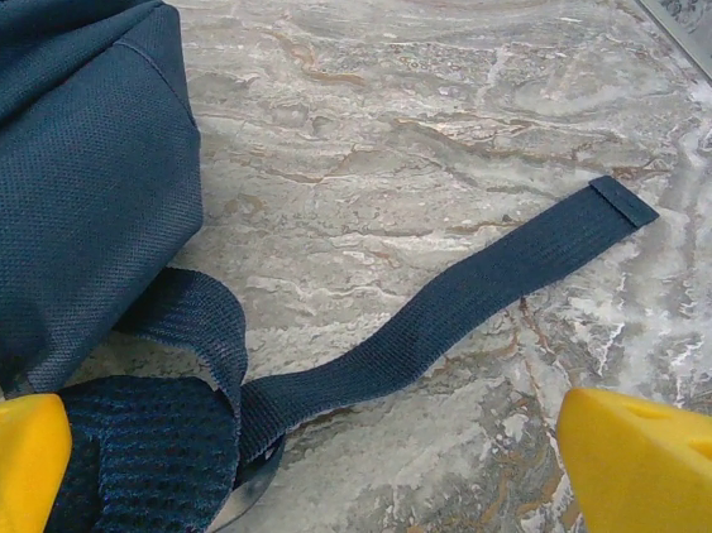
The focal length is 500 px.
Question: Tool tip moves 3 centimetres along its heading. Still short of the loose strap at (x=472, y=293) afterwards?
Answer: yes

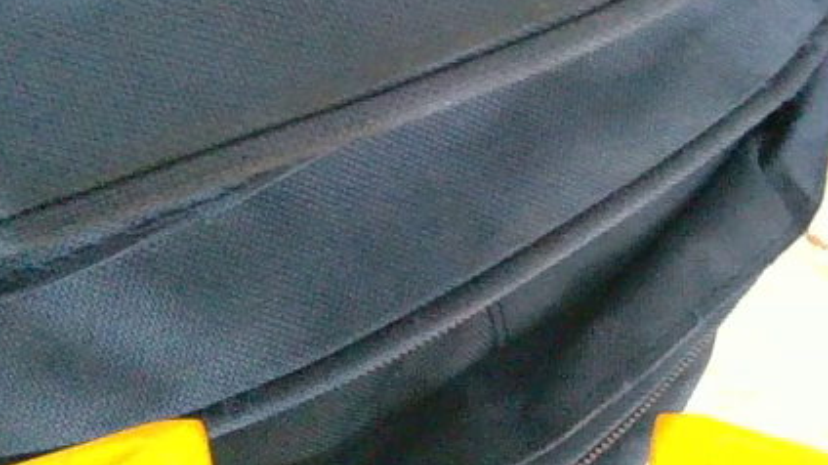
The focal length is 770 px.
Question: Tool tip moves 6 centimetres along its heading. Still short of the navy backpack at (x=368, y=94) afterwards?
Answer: no

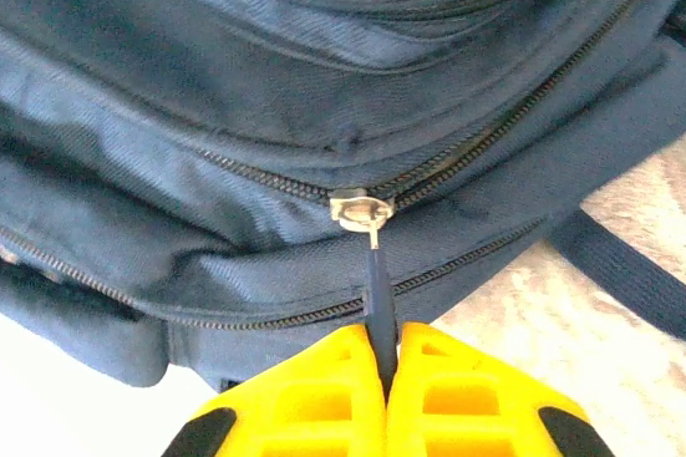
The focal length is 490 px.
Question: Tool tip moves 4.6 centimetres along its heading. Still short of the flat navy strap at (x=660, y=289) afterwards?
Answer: yes

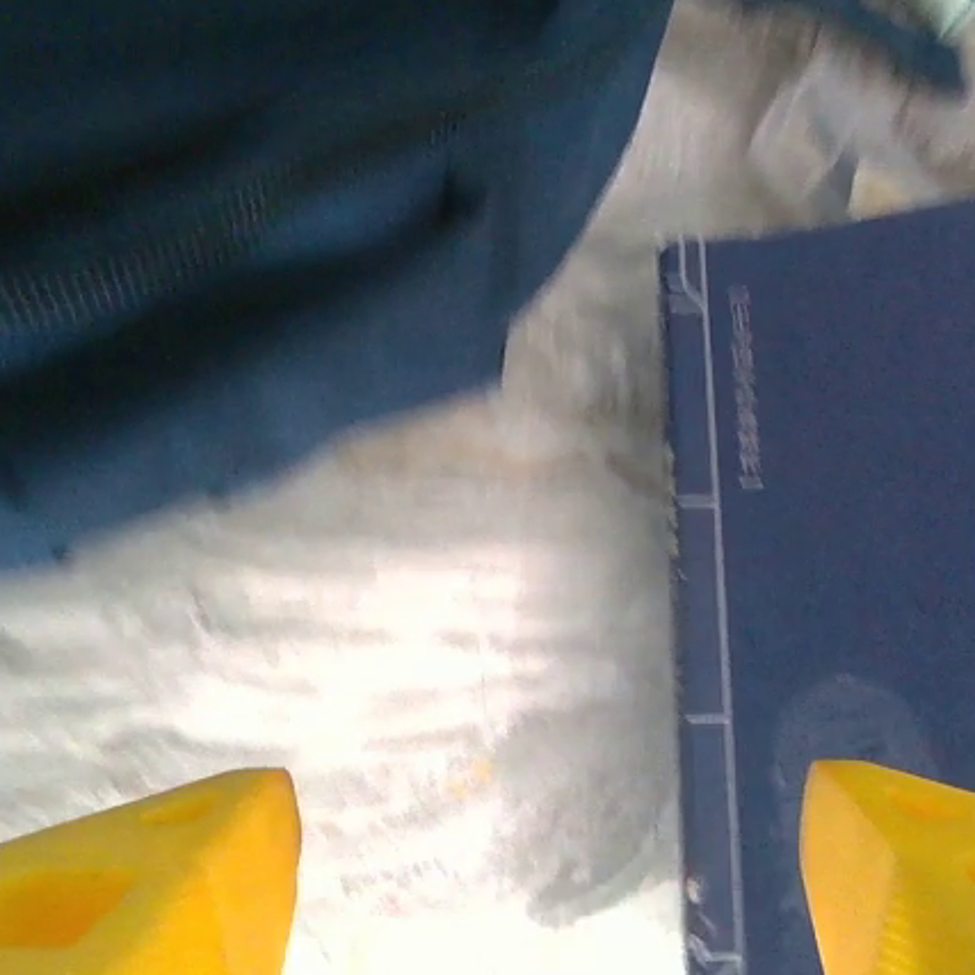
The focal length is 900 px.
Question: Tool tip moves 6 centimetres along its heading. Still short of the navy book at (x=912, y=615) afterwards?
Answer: yes

